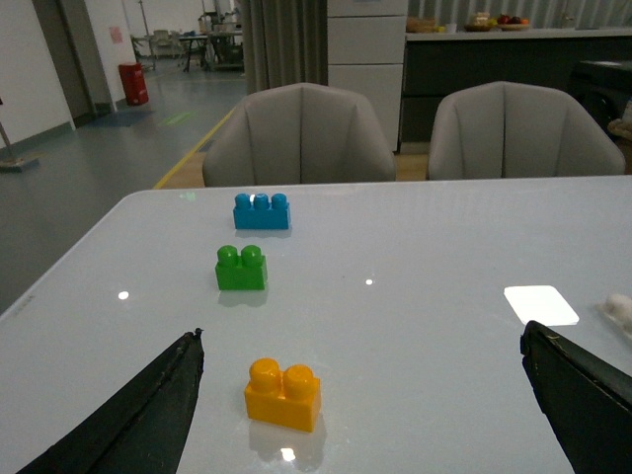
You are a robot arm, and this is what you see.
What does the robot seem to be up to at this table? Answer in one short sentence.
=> It seems to be getting ready to pick up or arrange the toy building blocks on the table.
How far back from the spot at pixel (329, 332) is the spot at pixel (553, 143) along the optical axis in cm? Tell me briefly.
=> 55.3 centimetres more distance.
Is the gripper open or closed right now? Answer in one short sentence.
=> The gripper is open, with its two dark fingers spread wide apart.
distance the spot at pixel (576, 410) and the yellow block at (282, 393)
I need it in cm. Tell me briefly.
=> Approximately 30.3 centimetres.
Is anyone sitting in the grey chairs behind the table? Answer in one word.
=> No
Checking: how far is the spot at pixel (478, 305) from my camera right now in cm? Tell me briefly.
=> 51.0 centimetres from the camera.
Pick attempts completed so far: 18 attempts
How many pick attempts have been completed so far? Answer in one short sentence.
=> So far, 18 attempts have been completed.
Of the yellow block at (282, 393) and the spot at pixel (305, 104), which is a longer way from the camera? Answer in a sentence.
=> The more distant is the spot at pixel (305, 104).
